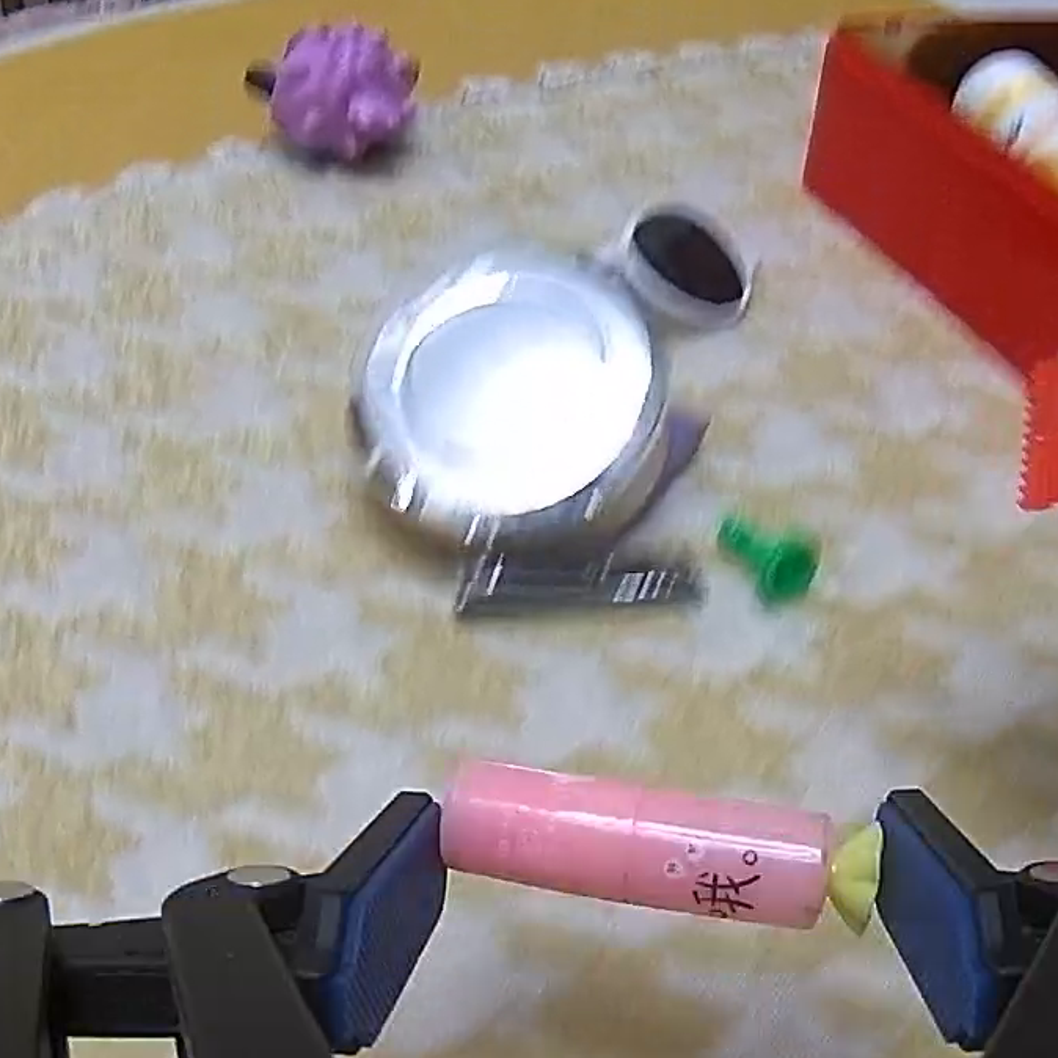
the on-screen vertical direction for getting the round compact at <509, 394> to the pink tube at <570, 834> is down
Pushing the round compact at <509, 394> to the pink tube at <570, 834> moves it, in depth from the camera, closer
